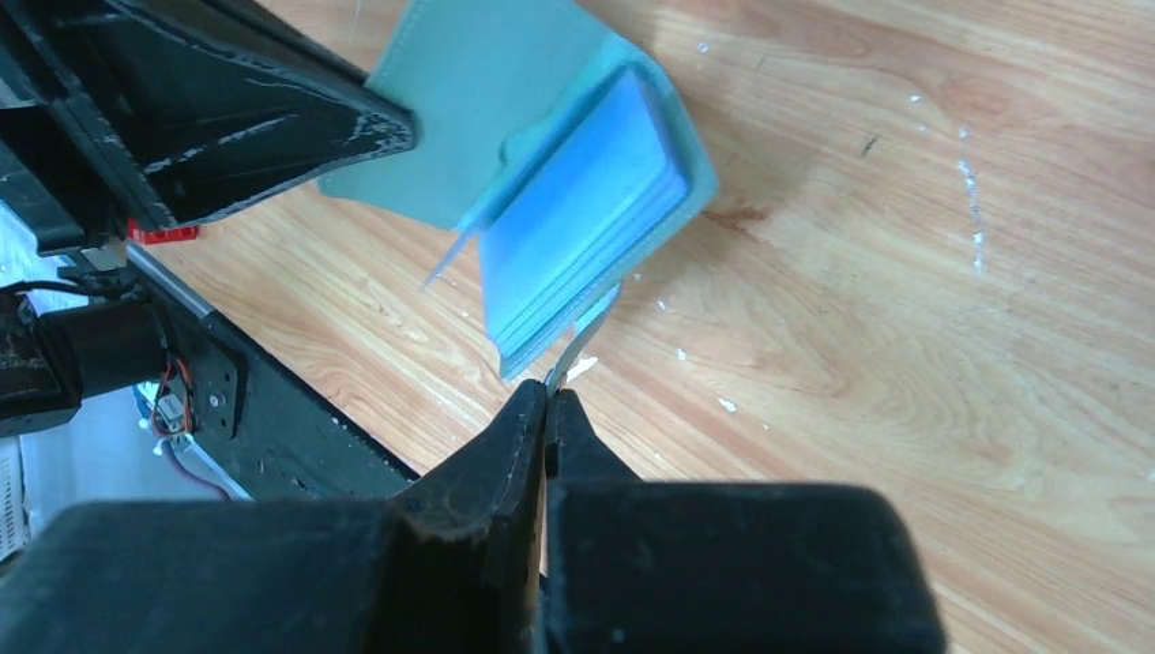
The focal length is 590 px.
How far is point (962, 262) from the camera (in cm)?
17.6
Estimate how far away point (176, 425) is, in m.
0.45
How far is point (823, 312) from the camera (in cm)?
20.0
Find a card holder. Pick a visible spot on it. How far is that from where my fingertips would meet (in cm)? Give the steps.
Where the fingertips would meet: at (548, 394), depth: about 14.9 cm
Card holder: at (586, 205), depth: about 18.6 cm
Forward = object depth - fingertip depth = 18.6 - 14.9 = 3.7 cm
Right of the fingertips: about 1.1 cm
Down from the fingertips: about -5.6 cm
Total distance = sqrt(forward^2 + right^2 + down^2) = sqrt(3.7^2 + 1.1^2 + (-5.6)^2) = 6.8 cm
